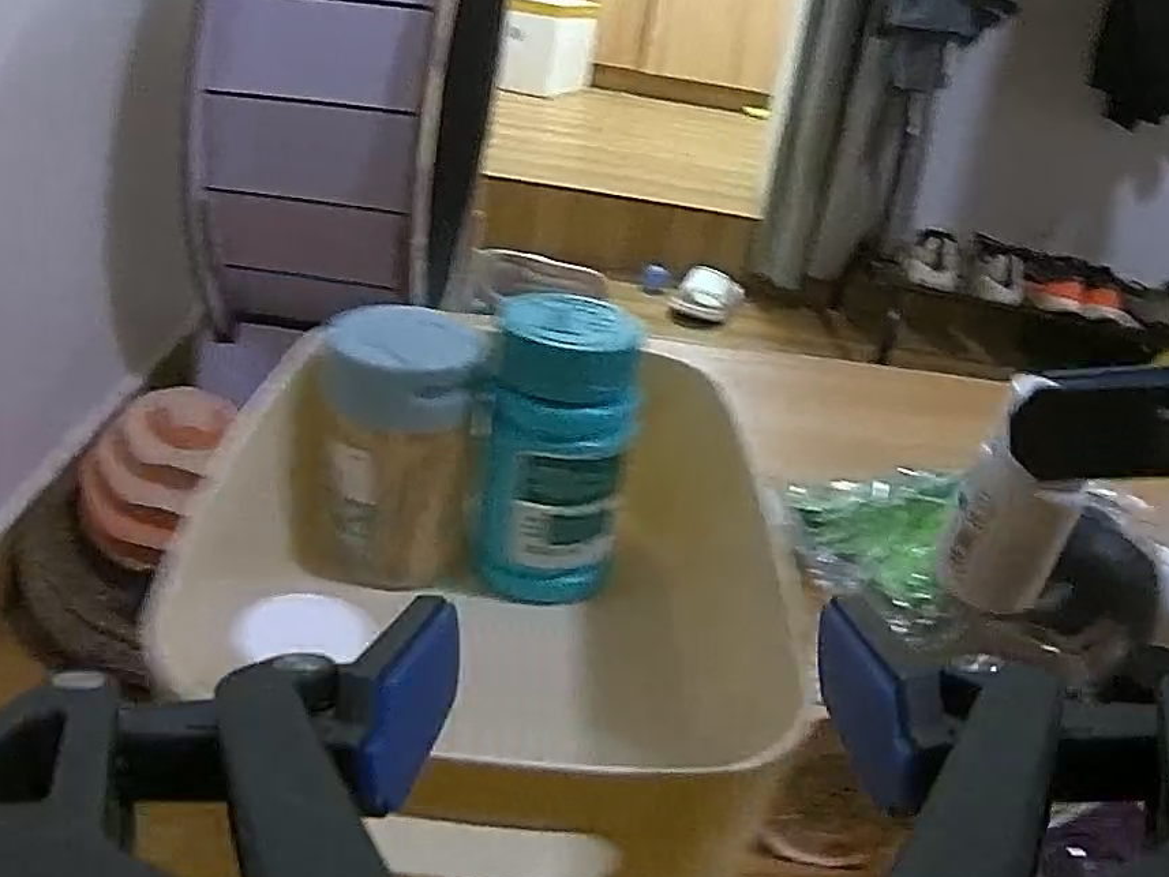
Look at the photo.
Suppose a light puff of air blows the wheel slightly toward the camera's right. Do the wheel and the capped bottle at pixel (558,461) end up further apart or closer together?
Answer:
closer together
To move the capped bottle at pixel (558,461) onto the spot of the wheel by the shortest path, which way does it go in the image, right or left?
Answer:
left
After mirroring the image left-to-right, which would appear higher, the wheel or the lidded jar?
Answer:
the wheel
If the two objects were actually the same size, which would look bigger in the image, the wheel or the capped bottle at pixel (558,461)?
Answer:
the capped bottle
If depth is the z coordinate along the optical axis, pointing away from the lens, is the depth of the lidded jar higher than that of the wheel?
Answer:
no
Zoomed in at the bottom of this image and scrolling up, which of the lidded jar or the wheel comes into view first?
Answer:
the lidded jar
